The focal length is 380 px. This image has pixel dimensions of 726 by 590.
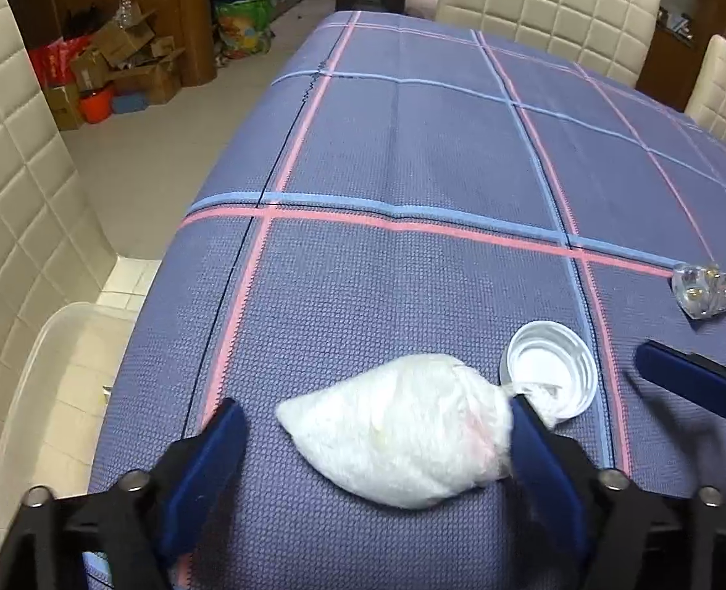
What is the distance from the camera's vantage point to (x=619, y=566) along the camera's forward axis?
4.3cm

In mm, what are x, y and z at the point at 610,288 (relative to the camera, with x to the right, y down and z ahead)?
(128, -5, 167)

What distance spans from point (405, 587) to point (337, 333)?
93 millimetres

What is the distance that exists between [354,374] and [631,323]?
0.459 feet

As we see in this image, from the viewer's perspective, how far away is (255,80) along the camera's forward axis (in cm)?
186.6

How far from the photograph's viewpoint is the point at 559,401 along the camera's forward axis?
0.409ft

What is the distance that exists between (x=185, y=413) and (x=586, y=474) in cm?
12.3

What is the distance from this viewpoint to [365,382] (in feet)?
0.371

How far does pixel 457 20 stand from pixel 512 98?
0.345 meters

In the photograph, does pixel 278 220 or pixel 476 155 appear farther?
pixel 476 155

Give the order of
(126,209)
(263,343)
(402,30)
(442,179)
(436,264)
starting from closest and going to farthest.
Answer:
(263,343)
(436,264)
(442,179)
(402,30)
(126,209)

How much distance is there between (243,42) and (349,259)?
99.93 inches

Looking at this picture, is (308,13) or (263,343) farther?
(308,13)

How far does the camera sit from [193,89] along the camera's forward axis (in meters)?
1.797

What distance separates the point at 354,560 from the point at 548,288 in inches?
5.49

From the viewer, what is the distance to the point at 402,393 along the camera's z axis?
105mm

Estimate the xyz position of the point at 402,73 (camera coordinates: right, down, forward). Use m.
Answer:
(0.032, -0.188, 0.282)

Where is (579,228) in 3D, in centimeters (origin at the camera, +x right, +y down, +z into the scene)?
(12.3, -3.9, 19.0)

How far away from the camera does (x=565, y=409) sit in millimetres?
123

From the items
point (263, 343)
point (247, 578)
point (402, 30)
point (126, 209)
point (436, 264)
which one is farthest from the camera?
point (126, 209)

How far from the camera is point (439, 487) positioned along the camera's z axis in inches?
3.72

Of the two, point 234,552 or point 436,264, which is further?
point 436,264

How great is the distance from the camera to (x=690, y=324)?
0.525ft
